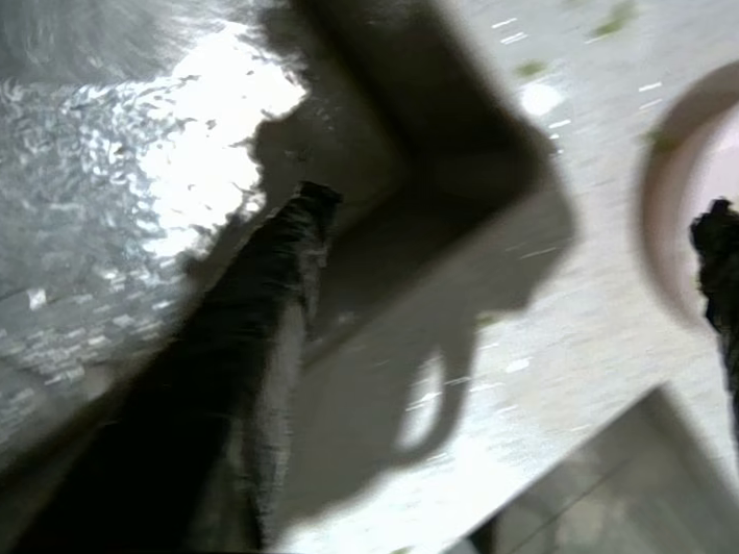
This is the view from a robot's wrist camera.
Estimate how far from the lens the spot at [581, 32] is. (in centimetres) About 27 cm.
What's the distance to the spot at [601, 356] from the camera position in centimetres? 29 cm or so.
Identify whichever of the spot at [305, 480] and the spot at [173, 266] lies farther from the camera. The farther one is the spot at [173, 266].
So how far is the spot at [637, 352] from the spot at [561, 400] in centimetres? It's about 4 cm.
